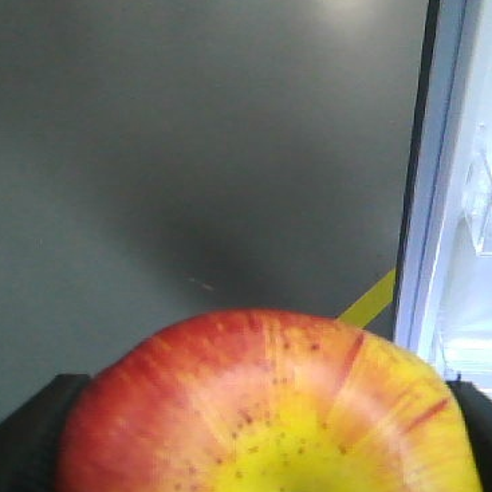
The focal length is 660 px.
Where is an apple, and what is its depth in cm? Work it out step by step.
Pixel: (267, 456)
Edge pixels: (59, 456), (472, 456)
Size in the image = 472 - 59 = 413 px
Real size ~ 5.9 cm
Distance = focal length * real size / size in the image = 660 * 5.9 / 413 = 9.4 cm
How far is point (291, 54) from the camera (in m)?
2.001
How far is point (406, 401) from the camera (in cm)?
10.0
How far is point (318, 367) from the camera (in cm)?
10.0
